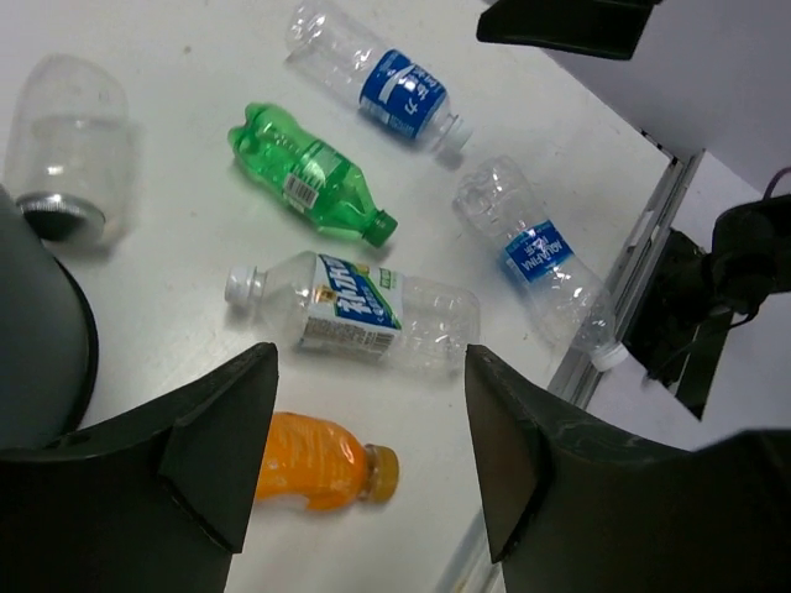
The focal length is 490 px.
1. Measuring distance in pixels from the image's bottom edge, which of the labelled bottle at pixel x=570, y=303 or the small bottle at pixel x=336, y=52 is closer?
The labelled bottle
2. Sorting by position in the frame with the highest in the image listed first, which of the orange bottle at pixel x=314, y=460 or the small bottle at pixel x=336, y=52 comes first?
The small bottle
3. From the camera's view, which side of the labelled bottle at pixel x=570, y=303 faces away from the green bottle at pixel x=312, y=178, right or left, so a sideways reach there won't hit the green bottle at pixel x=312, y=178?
Right
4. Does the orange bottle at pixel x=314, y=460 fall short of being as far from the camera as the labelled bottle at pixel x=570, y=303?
Yes
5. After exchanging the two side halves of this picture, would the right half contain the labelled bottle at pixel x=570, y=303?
No
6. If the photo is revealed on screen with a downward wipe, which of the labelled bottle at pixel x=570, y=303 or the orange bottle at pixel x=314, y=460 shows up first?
The labelled bottle
